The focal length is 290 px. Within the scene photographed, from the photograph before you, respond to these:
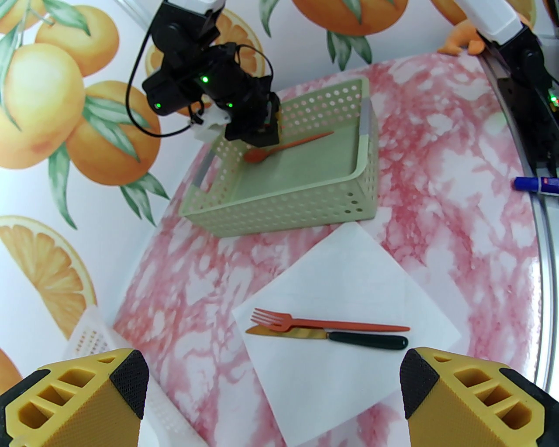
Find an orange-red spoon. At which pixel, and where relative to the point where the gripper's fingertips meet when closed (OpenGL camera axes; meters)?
[301,140], offset (0.056, 0.192, -0.410)

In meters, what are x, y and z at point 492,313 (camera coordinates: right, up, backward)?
(0.202, -0.082, -0.200)

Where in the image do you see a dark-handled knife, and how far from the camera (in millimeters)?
(367, 341), 254 millimeters

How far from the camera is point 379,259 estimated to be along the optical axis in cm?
30.5

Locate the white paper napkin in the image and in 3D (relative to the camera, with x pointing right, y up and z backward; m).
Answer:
(350, 270), at (0.086, -0.051, -0.319)

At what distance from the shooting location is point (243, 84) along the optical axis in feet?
1.104

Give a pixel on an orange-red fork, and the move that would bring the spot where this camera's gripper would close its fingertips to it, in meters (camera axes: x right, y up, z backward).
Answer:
(305, 323), offset (0.041, -0.061, -0.212)

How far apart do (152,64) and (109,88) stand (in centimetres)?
15.5

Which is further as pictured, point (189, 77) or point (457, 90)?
point (457, 90)

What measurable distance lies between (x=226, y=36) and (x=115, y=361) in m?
0.791

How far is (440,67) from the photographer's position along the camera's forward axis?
1.377 feet

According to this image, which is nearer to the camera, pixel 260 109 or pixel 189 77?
pixel 189 77

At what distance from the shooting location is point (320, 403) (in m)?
0.247

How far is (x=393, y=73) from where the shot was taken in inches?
19.09

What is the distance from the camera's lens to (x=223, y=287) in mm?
417

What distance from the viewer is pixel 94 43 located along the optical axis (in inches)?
20.27

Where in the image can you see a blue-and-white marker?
[537,183]

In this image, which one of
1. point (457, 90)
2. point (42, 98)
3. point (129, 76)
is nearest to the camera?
point (457, 90)

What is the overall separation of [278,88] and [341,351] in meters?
0.713

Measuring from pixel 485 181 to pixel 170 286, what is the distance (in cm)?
51.0

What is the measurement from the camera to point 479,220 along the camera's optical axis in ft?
0.838

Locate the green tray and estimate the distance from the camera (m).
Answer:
(284, 213), 0.371 m

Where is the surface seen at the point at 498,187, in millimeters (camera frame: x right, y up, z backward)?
(258, 43, -257)
